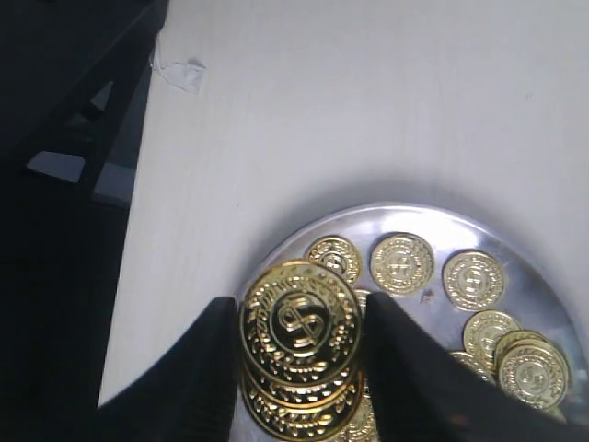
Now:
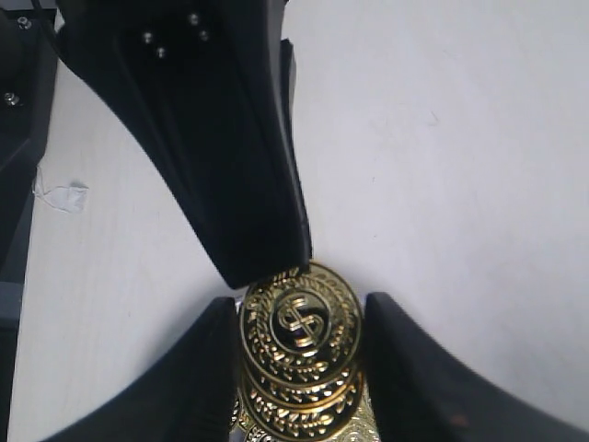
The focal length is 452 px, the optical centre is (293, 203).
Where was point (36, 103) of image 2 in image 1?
out of view
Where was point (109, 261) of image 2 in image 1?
[221, 147]
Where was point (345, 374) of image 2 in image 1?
moved
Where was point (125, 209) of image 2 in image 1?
[241, 95]
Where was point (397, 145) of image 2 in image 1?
[562, 56]
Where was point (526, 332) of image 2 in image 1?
out of view
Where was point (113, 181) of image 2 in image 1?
[231, 64]
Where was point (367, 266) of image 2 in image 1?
[502, 193]
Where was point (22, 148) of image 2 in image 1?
[143, 16]
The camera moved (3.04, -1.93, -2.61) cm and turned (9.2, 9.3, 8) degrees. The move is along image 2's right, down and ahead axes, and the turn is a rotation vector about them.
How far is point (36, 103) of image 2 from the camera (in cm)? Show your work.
In image 1: out of view, so can't triangulate
Depth ≈ 33.9 cm
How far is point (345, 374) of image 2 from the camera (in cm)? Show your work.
In image 1: it moved, so can't triangulate
Depth ≈ 11.3 cm
